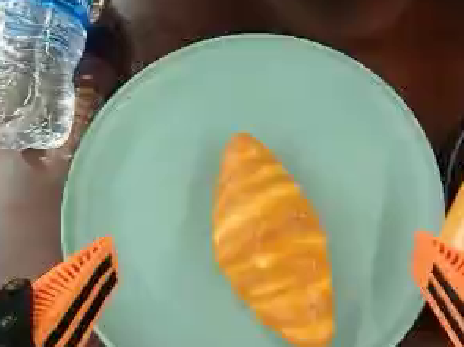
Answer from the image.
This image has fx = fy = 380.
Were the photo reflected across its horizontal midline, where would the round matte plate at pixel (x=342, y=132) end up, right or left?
right
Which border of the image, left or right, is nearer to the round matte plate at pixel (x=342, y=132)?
right
